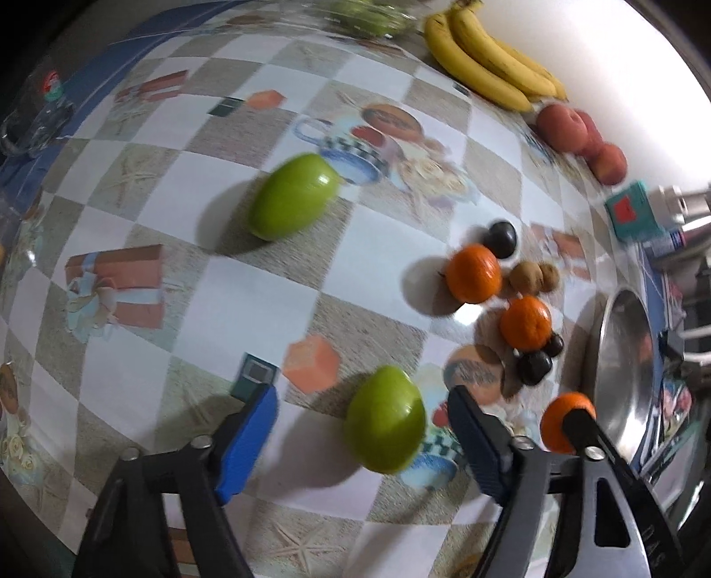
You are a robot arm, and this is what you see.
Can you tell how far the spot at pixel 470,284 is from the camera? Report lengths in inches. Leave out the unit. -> 5.6
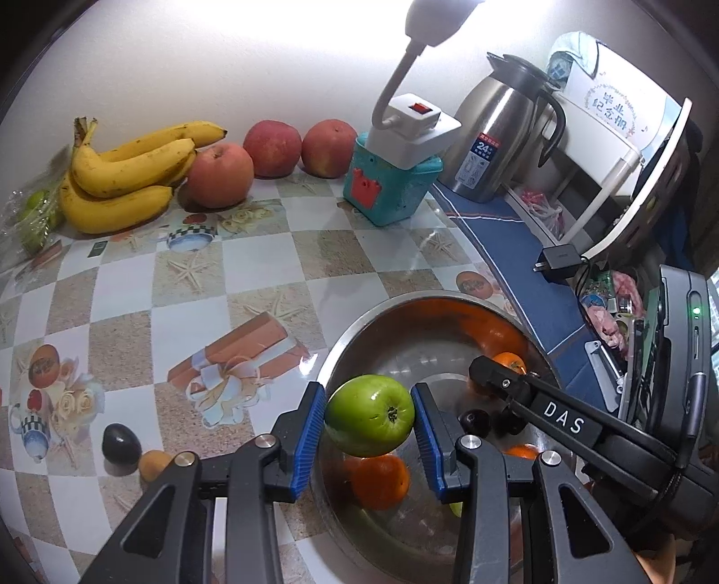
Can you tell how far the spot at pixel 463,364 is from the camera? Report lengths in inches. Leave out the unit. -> 9.0
